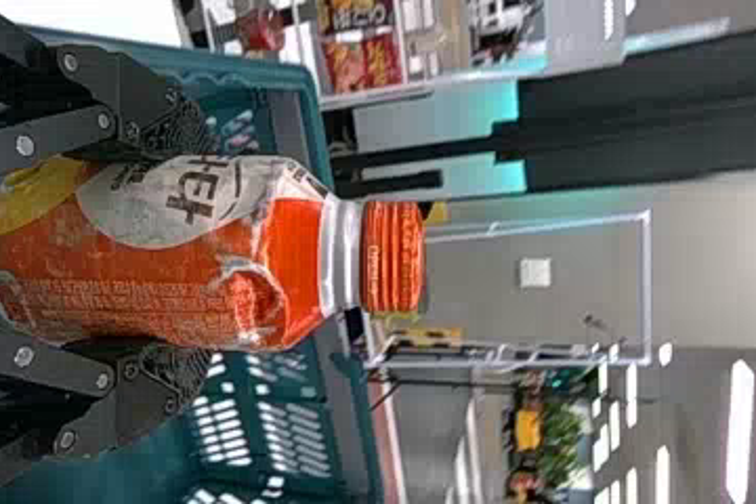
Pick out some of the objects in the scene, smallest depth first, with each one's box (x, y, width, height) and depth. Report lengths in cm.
- teal plastic basket: [15, 27, 367, 477]; 48.0 cm
- red snack package: [323, 34, 80, 60]; 135.6 cm
- green potted plant: [538, 403, 44, 86]; 711.2 cm

